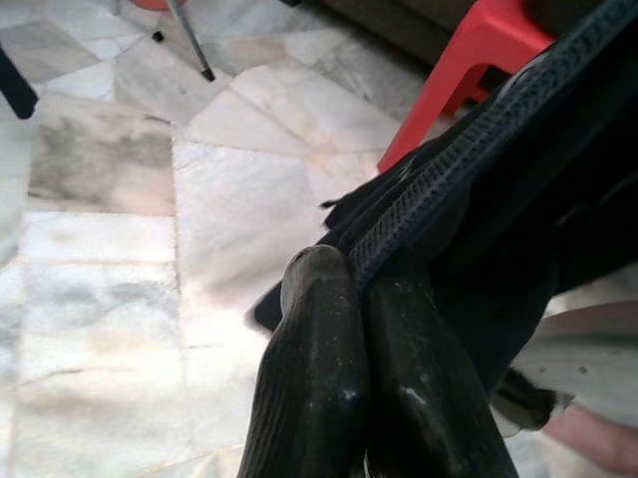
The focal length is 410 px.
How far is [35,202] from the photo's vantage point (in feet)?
2.77

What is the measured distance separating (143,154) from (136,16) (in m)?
0.54

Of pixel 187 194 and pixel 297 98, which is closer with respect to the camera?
pixel 187 194

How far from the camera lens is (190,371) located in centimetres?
72.6

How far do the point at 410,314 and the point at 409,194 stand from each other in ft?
0.08

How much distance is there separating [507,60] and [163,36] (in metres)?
0.94

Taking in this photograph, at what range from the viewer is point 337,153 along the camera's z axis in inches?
40.76

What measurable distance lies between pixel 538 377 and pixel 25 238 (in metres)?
0.92

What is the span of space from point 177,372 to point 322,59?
96.6 centimetres

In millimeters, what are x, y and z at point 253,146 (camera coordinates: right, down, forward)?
(-174, -227, 1004)

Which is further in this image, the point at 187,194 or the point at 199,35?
the point at 199,35

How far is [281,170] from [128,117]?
1.330 ft

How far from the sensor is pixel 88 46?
3.588ft

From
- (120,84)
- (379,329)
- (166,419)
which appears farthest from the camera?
(120,84)

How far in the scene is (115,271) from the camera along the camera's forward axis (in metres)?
0.79

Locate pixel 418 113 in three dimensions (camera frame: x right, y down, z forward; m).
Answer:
(0.211, -0.279, 0.901)

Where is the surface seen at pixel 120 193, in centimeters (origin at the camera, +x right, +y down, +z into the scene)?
(-44.8, -9.7, 88.2)

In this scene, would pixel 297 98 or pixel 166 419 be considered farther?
pixel 297 98

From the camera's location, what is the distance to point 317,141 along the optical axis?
104.5cm

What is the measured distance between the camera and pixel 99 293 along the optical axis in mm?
768

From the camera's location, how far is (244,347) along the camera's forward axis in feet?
2.52

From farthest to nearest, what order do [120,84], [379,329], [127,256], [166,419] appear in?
[120,84], [127,256], [166,419], [379,329]

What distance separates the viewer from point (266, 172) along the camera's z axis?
970 mm
